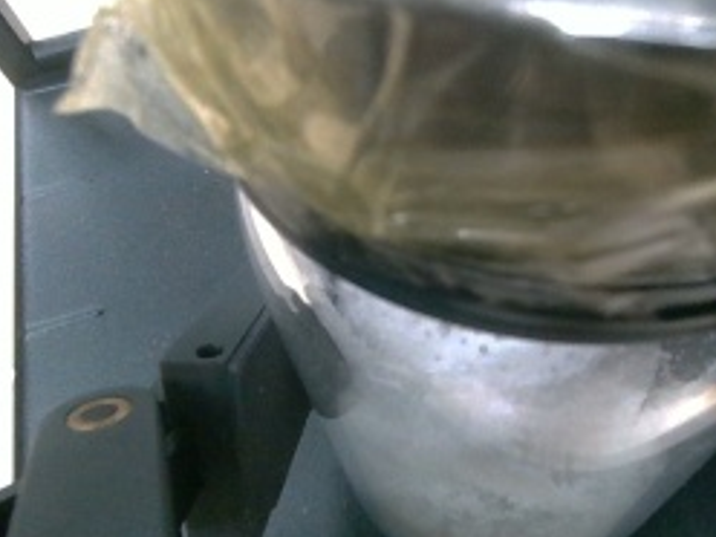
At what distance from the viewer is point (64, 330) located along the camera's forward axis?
0.558 feet

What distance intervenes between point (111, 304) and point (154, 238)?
0.022 m

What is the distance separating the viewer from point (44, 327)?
0.563 ft

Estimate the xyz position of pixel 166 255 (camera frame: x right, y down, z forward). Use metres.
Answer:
(-0.051, -0.004, 0.180)

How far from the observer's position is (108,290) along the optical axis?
176 millimetres

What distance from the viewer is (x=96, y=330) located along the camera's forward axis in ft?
0.555

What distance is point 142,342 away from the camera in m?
0.164

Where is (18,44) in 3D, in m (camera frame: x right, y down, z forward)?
(-0.137, -0.092, 0.275)

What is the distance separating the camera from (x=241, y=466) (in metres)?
0.073

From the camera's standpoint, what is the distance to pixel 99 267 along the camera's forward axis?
18.1 cm

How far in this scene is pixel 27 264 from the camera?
18.4cm

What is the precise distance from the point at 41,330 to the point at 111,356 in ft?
0.070

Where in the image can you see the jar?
(515, 373)
